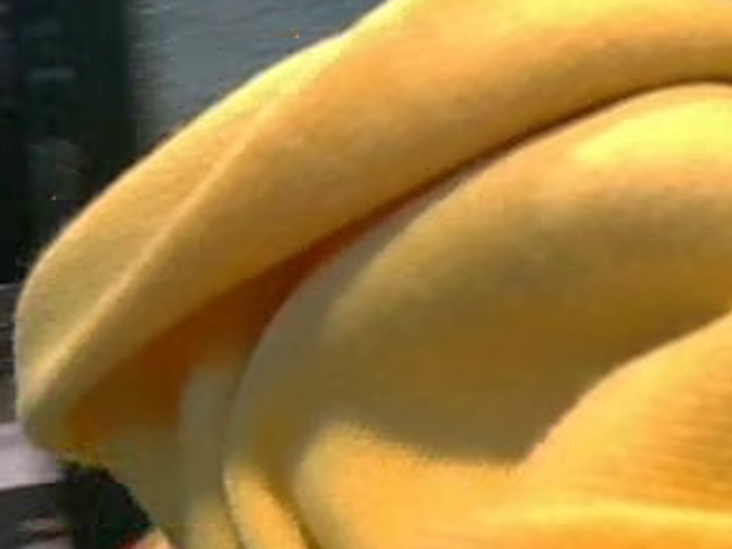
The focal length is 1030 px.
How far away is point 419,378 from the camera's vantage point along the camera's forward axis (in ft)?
0.215

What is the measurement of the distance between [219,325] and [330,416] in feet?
0.037

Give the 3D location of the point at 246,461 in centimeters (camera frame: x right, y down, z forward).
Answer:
(-0.8, 1.3, 7.3)

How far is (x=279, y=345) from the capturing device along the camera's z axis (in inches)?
2.78

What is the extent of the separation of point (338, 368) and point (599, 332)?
0.017 meters

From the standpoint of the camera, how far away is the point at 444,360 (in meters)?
0.064

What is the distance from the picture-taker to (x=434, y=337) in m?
0.064

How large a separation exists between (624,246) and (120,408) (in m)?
0.041

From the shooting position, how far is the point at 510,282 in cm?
6.1

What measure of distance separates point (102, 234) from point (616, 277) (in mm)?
37

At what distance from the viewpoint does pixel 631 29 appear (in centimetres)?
5.9

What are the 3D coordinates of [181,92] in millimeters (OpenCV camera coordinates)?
(-44, -45, 260)

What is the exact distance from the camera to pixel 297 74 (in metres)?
0.067

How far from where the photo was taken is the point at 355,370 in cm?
6.7

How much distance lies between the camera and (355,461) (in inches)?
2.67

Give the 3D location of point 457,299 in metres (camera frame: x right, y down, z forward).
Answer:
(0.006, 0.002, 0.062)
